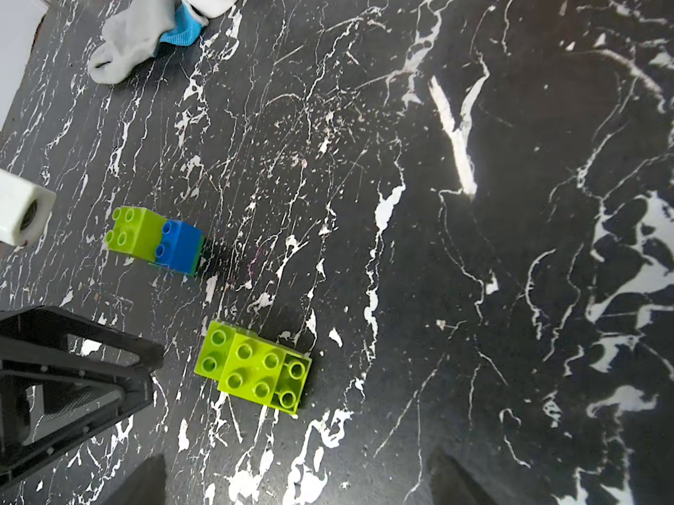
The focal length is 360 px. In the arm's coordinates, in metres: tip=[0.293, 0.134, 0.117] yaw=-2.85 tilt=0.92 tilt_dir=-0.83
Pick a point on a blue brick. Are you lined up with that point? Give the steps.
Blue brick: at (176, 252)
Going straight down, the gripper lands at: (406, 443)
Gap right in the image ≈ -0.143 m
Gap up in the image ≈ 0.112 m
Image right, in the arm's axes = (cos(yaw), sin(yaw)) = (cos(-2.85), sin(-2.85)) = (-0.958, -0.287)
Image up, in the arm's axes = (-sin(yaw), cos(yaw)) = (0.287, -0.958)
Move = gap right × image right + gap up × image up = -0.143 × (-0.958, -0.287) + 0.112 × (0.287, -0.958) = (0.169, -0.066) m
Target = tip + move = (0.293, 0.134) + (0.169, -0.066) = (0.462, 0.068) m
Distance to move = √(0.169² + (-0.066)²) = 0.181 m
Lined up (within 0.02 m)? 0.181 ≥ 0.02, so no
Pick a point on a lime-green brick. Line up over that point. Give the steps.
Lime-green brick: at (258, 370)
Going straight down, the gripper lands at: (406, 443)
Gap right in the image ≈ -0.071 m
Gap up in the image ≈ 0.034 m
Image right, in the arm's axes = (cos(yaw), sin(yaw)) = (cos(-2.85), sin(-2.85)) = (-0.958, -0.287)
Image up, in the arm's axes = (-sin(yaw), cos(yaw)) = (0.287, -0.958)
Move = gap right × image right + gap up × image up = -0.071 × (-0.958, -0.287) + 0.034 × (0.287, -0.958) = (0.078, -0.012) m
Target = tip + move = (0.293, 0.134) + (0.078, -0.012) = (0.371, 0.122) m
Distance to move = √(0.078² + (-0.012)²) = 0.079 m
Lined up before the move (within 0.02 m)? 0.079 ≥ 0.02, so no
